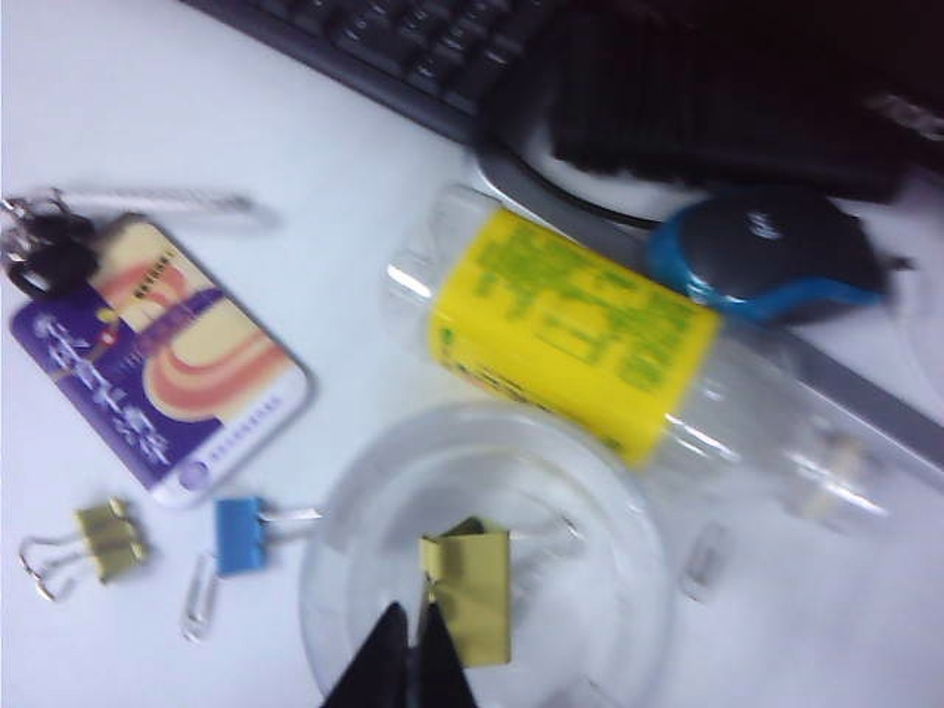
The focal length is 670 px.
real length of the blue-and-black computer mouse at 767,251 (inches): 3.6
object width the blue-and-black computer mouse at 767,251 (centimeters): 5.2
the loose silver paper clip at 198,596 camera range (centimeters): 23.4
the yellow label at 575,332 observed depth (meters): 0.211
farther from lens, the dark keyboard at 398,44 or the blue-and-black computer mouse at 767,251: dark keyboard
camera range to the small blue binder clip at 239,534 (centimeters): 23.5
